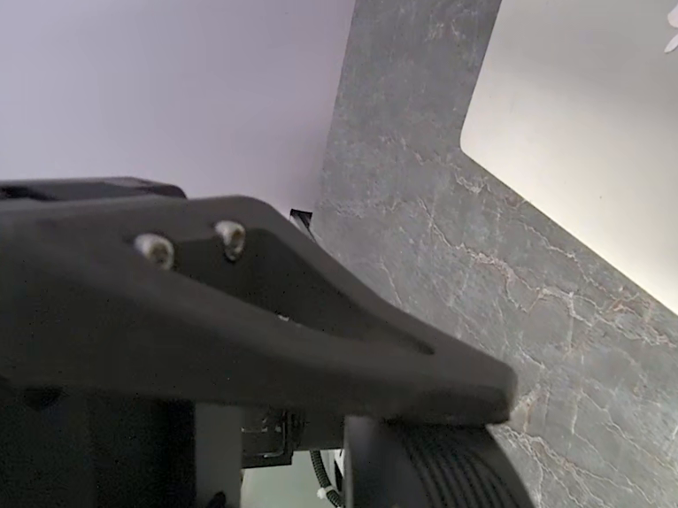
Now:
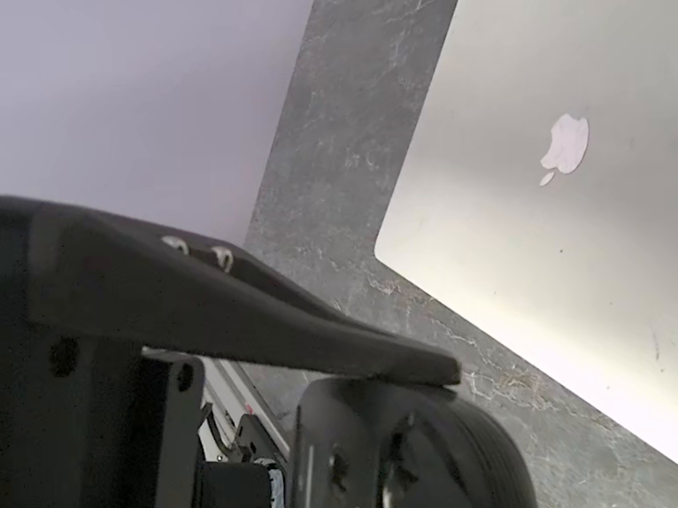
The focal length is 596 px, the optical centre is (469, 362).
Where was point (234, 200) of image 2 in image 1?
[317, 87]
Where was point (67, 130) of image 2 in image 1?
[141, 17]
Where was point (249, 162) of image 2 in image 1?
[329, 38]
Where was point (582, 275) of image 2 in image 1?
out of view
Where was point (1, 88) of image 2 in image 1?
out of view
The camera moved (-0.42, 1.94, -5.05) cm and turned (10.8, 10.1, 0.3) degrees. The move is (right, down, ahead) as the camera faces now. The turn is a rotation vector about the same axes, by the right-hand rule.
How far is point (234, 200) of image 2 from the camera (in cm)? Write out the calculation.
Same point in image 1: (317, 87)
Lens distortion: small, but non-square pixels can throw off triangulation
Depth ≈ 66.3 cm
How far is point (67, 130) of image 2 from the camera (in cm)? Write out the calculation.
Same point in image 1: (141, 17)
Lens distortion: small, but non-square pixels can throw off triangulation
Depth ≈ 56.4 cm
